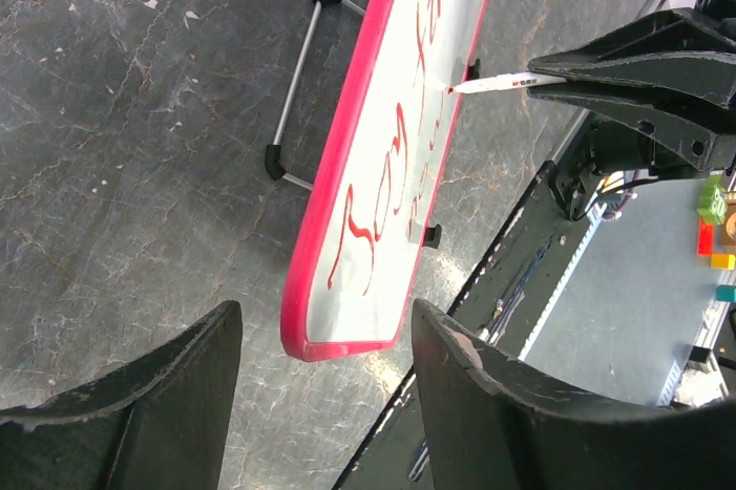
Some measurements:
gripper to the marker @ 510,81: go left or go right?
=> Right
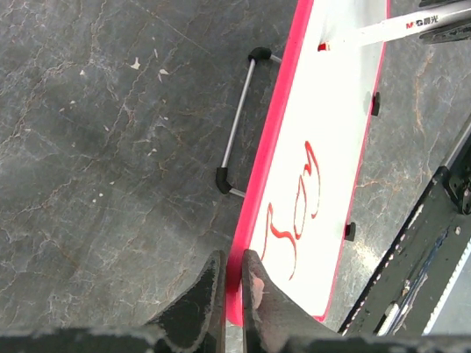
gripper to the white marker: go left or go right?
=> Right
